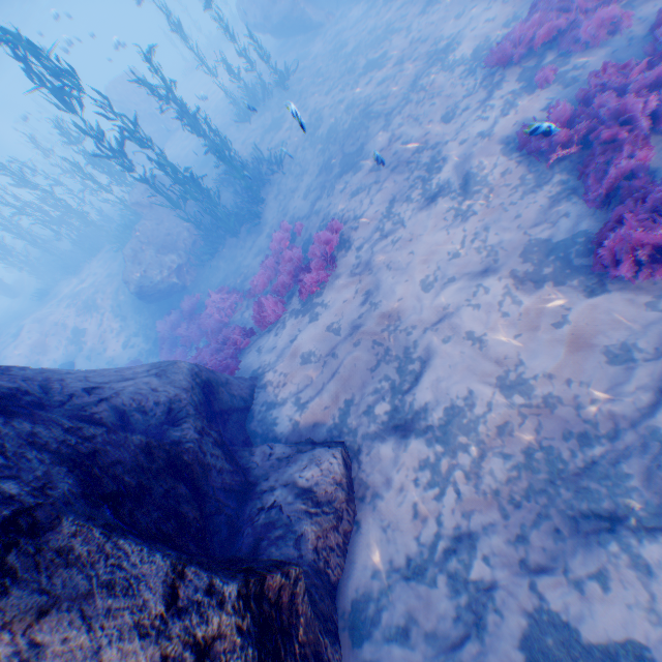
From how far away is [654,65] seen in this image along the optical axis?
5.67 m

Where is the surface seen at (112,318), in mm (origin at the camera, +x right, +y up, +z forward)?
(-11463, 677, 17344)

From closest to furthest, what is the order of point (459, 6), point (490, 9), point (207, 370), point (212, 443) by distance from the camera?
point (212, 443), point (207, 370), point (490, 9), point (459, 6)

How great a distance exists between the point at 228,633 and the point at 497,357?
478cm

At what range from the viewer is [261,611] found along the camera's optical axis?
8.76 ft

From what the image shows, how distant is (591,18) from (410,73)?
512 centimetres

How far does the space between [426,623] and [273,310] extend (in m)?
7.35

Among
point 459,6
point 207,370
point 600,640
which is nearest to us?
point 600,640

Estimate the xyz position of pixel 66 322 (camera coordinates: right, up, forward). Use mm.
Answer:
(-14571, 485, 18250)

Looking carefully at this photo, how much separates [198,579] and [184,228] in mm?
16403

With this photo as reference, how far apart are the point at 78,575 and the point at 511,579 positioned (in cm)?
420

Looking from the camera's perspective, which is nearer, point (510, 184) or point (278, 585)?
point (278, 585)

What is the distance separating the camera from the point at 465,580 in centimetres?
388

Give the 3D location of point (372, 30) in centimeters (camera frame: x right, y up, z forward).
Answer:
(183, 1313, 1446)

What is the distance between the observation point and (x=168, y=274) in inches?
600

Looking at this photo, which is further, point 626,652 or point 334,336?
point 334,336

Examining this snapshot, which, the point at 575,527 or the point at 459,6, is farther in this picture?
the point at 459,6

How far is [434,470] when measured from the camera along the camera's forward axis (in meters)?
4.89

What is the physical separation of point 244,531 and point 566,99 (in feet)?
32.9

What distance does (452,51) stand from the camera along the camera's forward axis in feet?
33.5

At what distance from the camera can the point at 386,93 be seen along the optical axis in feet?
36.9

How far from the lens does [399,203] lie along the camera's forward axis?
825 cm

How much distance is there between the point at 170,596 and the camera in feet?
7.61
